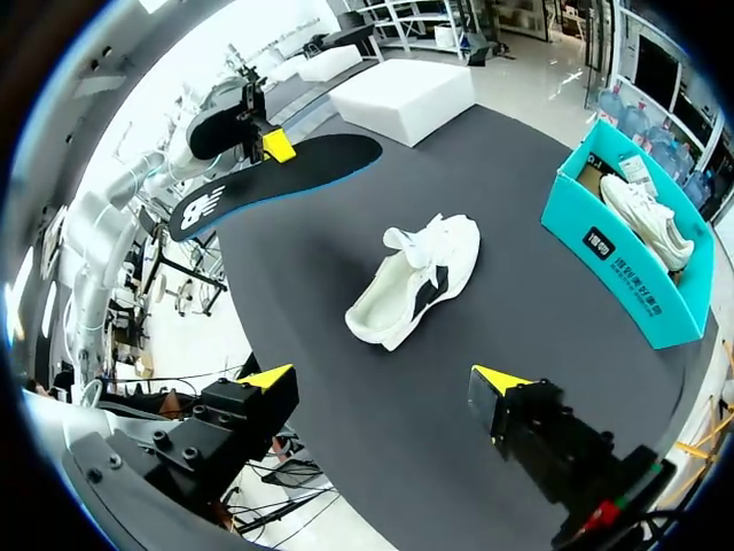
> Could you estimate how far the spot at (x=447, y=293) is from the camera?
16.1 inches
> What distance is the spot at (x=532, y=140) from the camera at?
18.8 inches
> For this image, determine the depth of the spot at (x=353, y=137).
10.1 inches
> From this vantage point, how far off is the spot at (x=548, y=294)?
14.4 inches
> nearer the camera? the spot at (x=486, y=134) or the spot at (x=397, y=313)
The spot at (x=397, y=313)
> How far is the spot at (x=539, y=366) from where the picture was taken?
13.1 inches
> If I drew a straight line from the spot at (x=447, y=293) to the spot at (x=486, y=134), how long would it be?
18.6 inches
